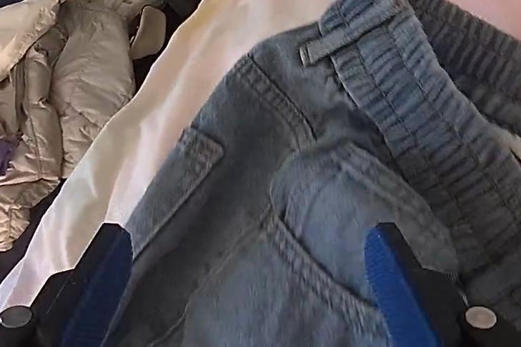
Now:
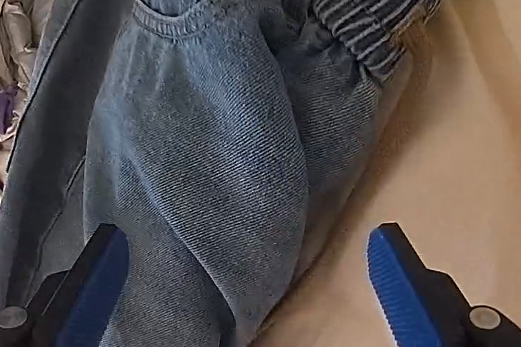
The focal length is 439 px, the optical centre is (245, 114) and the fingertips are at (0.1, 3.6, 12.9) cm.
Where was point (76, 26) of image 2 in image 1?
[188, 214]
